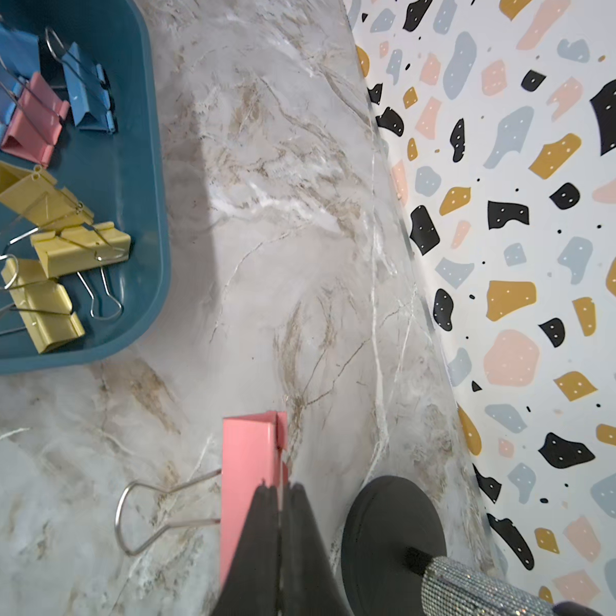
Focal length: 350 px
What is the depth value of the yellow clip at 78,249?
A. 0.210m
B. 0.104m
A. 0.210m
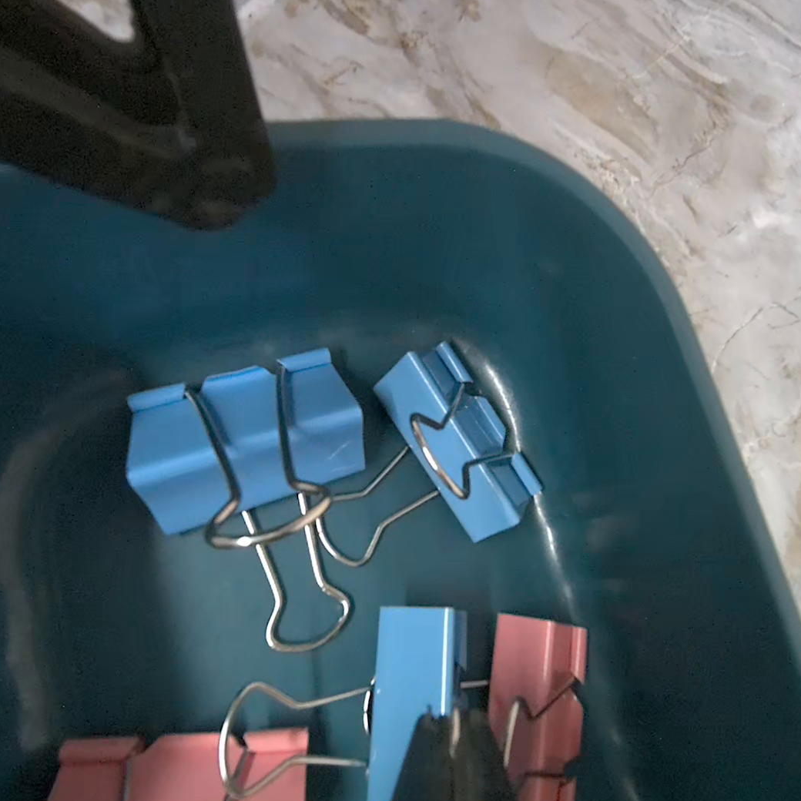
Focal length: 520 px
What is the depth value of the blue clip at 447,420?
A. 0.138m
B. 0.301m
A. 0.138m
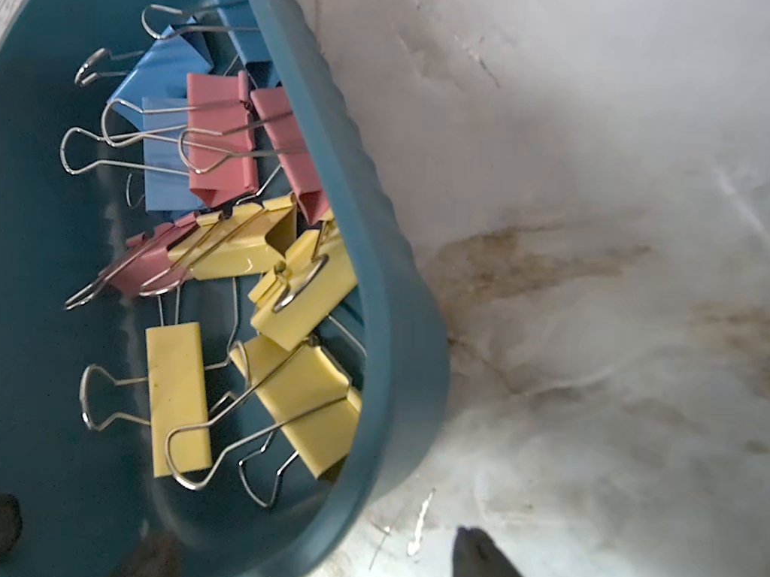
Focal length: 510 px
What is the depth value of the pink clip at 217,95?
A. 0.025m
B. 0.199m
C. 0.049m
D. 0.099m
B. 0.199m
